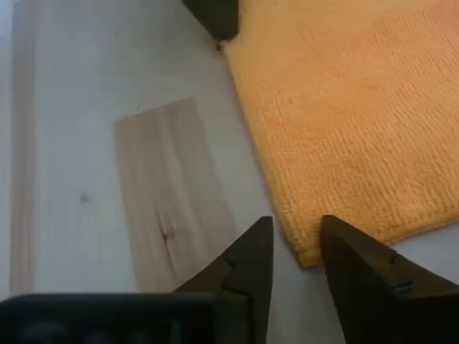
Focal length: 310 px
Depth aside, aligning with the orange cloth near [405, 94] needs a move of 47 mm to the right and 42 mm up.
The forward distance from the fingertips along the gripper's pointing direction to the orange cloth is 36 mm.
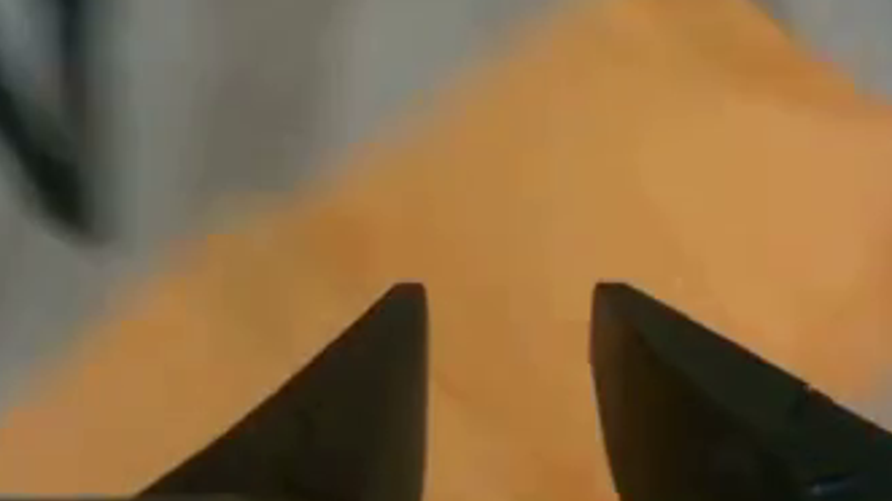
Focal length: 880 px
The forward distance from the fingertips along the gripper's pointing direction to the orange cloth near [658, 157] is 166 mm.
